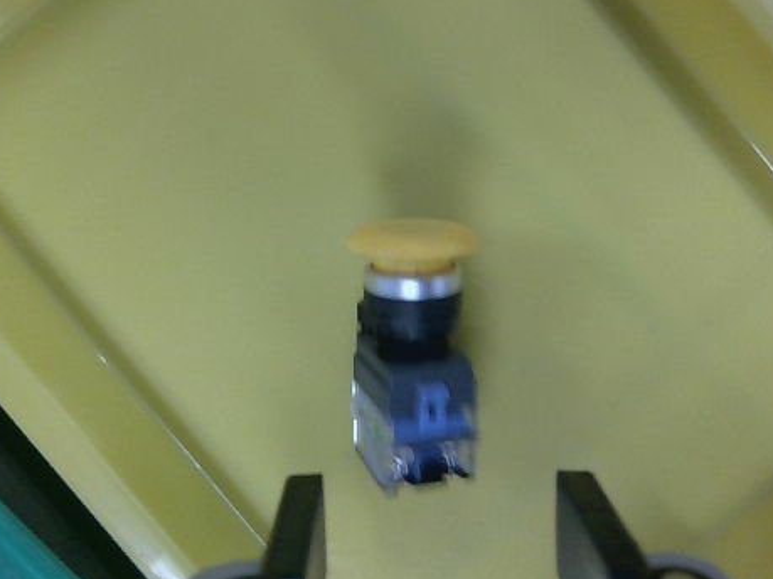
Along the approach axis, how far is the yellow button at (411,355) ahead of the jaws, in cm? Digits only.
7.6
